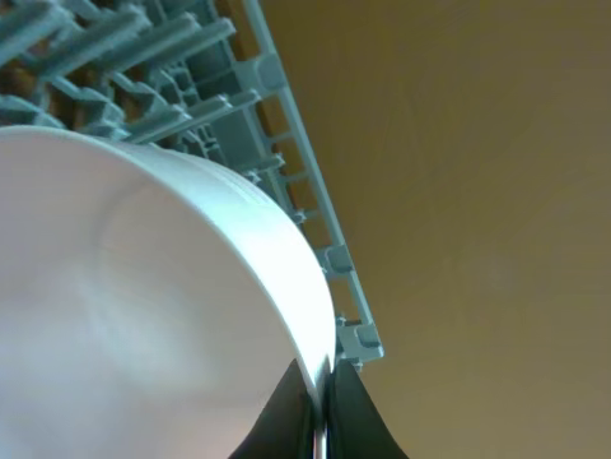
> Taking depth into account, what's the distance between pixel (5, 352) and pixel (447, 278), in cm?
47.6
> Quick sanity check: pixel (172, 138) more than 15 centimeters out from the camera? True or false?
true
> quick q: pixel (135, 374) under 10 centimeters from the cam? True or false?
false
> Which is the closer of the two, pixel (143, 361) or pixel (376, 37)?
pixel (143, 361)
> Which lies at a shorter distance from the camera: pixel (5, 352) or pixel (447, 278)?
pixel (5, 352)
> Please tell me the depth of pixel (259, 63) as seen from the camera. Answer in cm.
37.0
